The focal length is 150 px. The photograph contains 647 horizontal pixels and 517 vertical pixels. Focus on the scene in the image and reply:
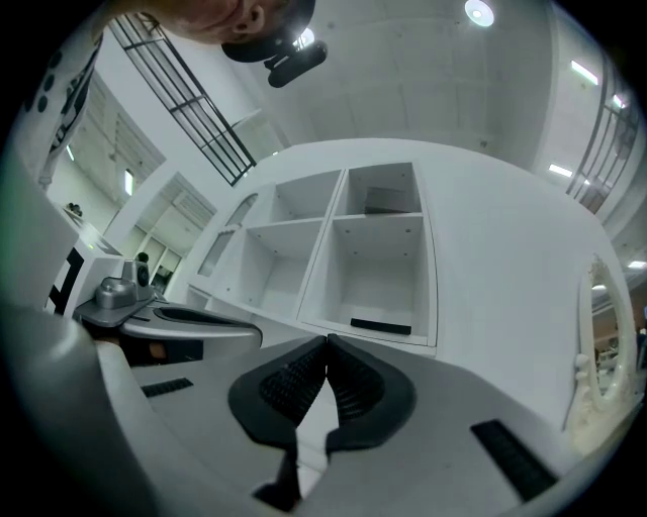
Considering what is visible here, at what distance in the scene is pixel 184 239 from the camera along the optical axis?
261.6cm

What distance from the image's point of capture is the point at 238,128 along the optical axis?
2.20 metres

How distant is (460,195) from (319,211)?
0.82m

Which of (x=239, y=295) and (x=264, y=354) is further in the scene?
(x=239, y=295)

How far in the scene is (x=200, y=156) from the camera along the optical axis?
4.959ft

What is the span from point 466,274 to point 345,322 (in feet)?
1.69

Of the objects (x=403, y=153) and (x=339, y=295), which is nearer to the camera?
(x=339, y=295)

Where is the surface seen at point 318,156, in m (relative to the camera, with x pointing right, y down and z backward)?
(-0.067, -0.977, -1.273)

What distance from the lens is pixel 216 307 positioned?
0.53 metres

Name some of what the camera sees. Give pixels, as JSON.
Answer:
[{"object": "dark strip", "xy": [381, 325]}]

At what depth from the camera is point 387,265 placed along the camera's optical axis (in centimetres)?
60.8

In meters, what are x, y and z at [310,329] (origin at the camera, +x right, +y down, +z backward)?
(-0.034, 0.158, -0.326)

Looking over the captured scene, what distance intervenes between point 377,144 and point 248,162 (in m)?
2.59

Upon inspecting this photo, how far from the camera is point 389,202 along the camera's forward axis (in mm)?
412

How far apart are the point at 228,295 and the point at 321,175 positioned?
70.8 cm

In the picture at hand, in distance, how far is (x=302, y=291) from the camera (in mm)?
383

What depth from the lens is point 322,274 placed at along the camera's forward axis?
43.9 centimetres

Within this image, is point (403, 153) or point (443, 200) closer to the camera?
point (443, 200)
